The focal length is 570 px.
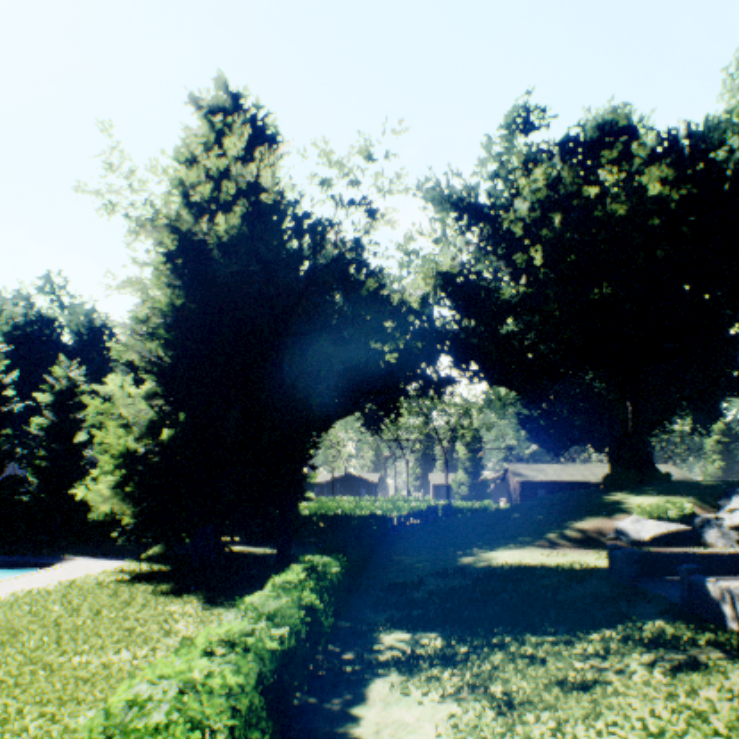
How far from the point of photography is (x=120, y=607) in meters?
17.9

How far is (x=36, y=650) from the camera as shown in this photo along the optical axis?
13.5 meters

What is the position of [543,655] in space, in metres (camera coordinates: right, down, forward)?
(3.41, 5.61, 10.52)

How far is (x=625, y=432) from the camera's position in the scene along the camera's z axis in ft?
147

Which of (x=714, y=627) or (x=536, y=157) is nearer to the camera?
(x=714, y=627)

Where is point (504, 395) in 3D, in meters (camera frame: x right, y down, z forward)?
(15.56, 3.16, 64.11)

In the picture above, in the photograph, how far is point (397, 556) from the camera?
30.8m

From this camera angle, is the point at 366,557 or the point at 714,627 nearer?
the point at 714,627

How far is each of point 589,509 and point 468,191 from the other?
2799cm

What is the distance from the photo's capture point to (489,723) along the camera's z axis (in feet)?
25.2

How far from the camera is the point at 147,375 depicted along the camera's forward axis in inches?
1152

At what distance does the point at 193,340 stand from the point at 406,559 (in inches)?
597

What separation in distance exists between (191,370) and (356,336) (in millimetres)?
8067

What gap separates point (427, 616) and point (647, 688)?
8345 mm

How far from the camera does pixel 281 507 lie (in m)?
27.5

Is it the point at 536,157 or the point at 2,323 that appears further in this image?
the point at 2,323

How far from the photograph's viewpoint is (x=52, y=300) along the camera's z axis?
190ft

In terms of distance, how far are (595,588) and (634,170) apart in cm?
3099

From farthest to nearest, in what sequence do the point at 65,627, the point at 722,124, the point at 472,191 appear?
the point at 472,191 > the point at 722,124 > the point at 65,627

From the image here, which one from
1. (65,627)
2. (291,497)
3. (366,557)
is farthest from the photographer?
(291,497)

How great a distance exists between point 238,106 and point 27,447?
138ft

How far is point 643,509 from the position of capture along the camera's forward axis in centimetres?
2875

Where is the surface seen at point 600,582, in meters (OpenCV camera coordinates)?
(7.12, 6.58, 16.58)
